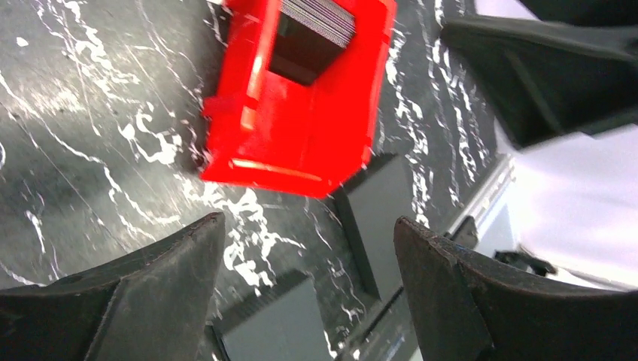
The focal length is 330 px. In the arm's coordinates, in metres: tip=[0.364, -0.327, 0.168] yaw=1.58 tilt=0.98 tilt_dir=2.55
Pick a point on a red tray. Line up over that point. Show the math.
Red tray: at (289, 143)
Where the gripper would land: (191, 187)
Offset right in the picture ≈ 0.095 m
Offset up in the picture ≈ 0.035 m
Picture right, in the arm's axes = (cos(yaw), sin(yaw)) = (cos(1.58), sin(1.58)) = (-0.009, 1.000)
Picture up, in the arm's axes = (-sin(yaw), cos(yaw)) = (-1.000, -0.009)
Move = offset right × picture right + offset up × picture up = 0.095 × (-0.009, 1.000) + 0.035 × (-1.000, -0.009) = (-0.036, 0.095) m
Target = tip + move = (0.364, -0.327) + (-0.036, 0.095) = (0.328, -0.232) m
Length of the move = √((-0.036)² + 0.095²) = 0.102 m
Lined up before moving (within 0.02 m)? 0.102 ≥ 0.02, so no
